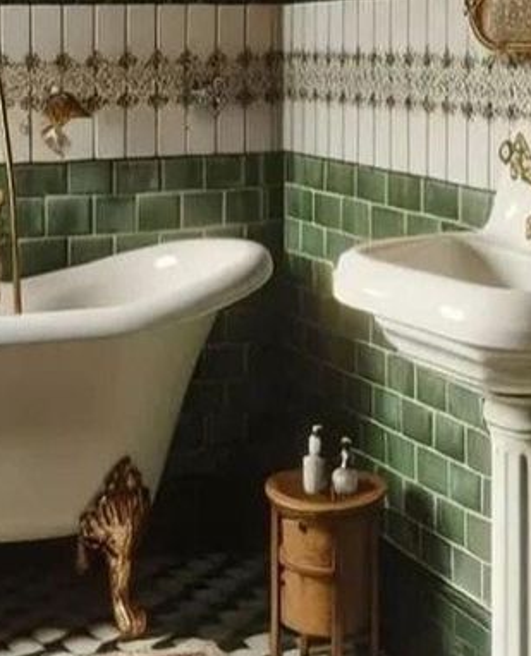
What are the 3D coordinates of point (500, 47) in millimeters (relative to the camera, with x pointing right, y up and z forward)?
(455, 543, 3151)

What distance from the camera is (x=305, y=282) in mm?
4313

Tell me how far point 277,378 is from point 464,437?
1100 mm

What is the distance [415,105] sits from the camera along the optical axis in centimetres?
360

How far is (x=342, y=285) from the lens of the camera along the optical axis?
271cm

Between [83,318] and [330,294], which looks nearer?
[83,318]

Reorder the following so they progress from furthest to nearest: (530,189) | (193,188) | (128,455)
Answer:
(193,188), (128,455), (530,189)

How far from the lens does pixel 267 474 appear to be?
446 cm

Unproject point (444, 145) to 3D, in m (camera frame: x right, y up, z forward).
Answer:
(0.38, 0.39, 3.48)

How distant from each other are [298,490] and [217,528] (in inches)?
36.9

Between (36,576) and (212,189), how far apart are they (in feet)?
3.65

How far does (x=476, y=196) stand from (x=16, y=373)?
1029 millimetres

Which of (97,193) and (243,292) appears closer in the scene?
(243,292)

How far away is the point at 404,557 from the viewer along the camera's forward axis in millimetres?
3690

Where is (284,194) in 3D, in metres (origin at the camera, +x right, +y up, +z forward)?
(0.05, 0.36, 4.46)

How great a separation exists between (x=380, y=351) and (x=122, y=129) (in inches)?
38.6

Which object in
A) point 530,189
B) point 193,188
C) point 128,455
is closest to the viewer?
point 530,189

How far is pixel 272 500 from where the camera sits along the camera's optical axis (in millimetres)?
3563

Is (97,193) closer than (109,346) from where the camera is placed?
No

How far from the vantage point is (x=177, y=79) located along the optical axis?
4.32m

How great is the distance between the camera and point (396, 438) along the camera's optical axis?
3.75m

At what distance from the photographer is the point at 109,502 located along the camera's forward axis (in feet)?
12.1

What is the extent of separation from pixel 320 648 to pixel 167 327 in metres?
0.82
